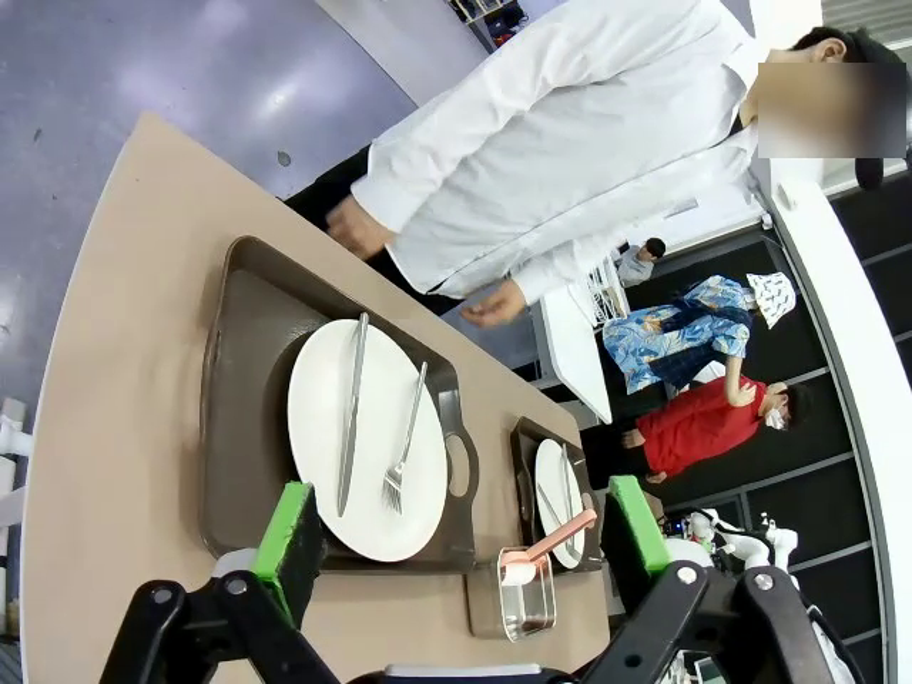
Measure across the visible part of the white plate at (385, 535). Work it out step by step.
Physical size ≈ 25.1 cm
Edge pixels: (327, 323), (405, 557)
Size in the image = √((405 − 327)² + (557 − 323)²) = 247 px
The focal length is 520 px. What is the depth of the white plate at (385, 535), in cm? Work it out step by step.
Distance from the camera = focal length × physical size ÷ size in the image = 520 × 25.1 ÷ 247 = 52.8 cm
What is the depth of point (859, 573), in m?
3.31
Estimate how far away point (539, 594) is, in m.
0.72
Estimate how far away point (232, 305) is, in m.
0.43
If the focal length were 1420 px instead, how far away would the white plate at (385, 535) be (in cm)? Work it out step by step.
Distance from the camera = focal length × physical size ÷ size in the image = 1420 × 25.1 ÷ 247 = 144.3 cm
